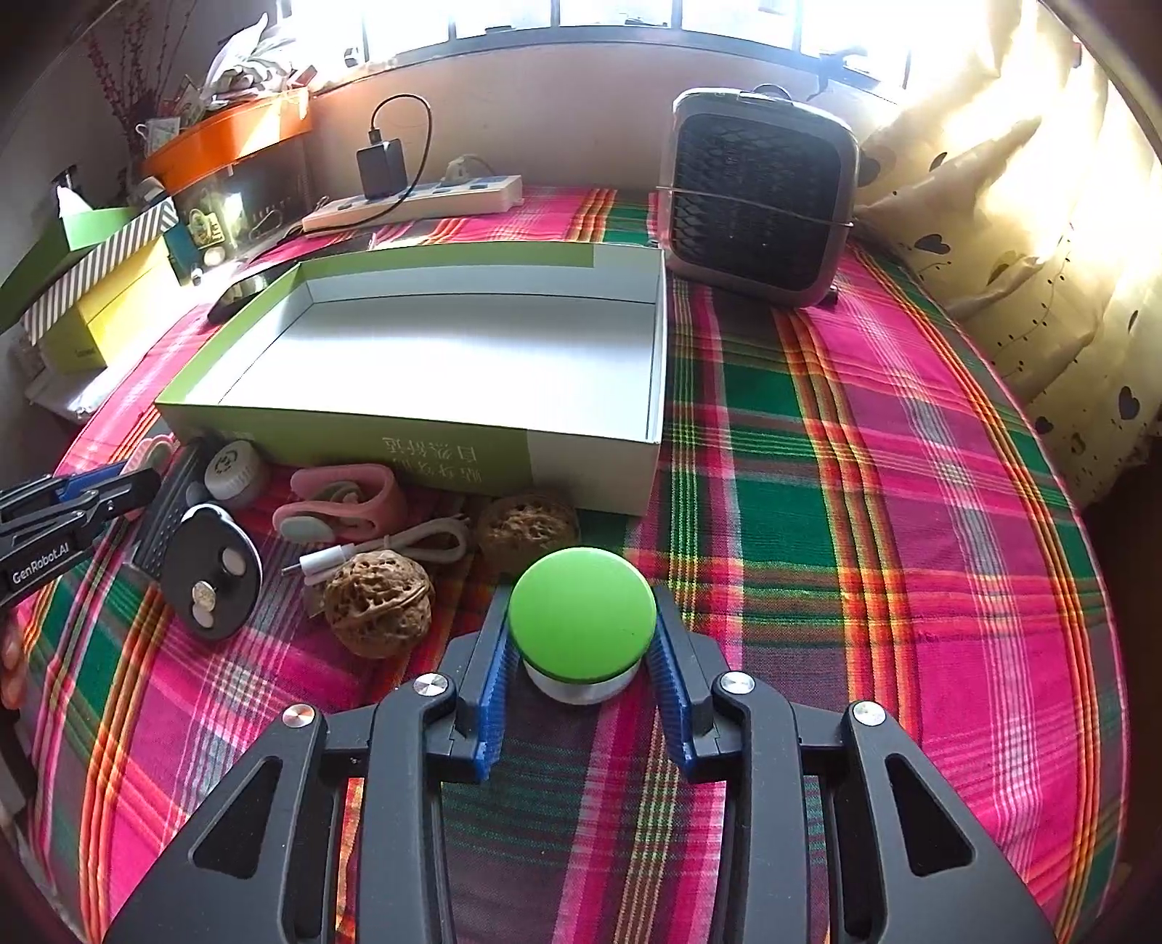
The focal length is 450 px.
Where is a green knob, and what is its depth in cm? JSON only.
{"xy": [582, 611], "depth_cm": 9.6}
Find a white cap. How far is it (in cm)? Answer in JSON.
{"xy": [236, 473], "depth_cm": 13.7}
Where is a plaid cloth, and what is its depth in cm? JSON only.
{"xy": [861, 515], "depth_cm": 14.6}
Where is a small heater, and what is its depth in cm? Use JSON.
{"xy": [756, 171], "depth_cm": 18.5}
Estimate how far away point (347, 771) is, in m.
0.061
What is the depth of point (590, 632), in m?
0.093
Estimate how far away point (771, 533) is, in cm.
14.3
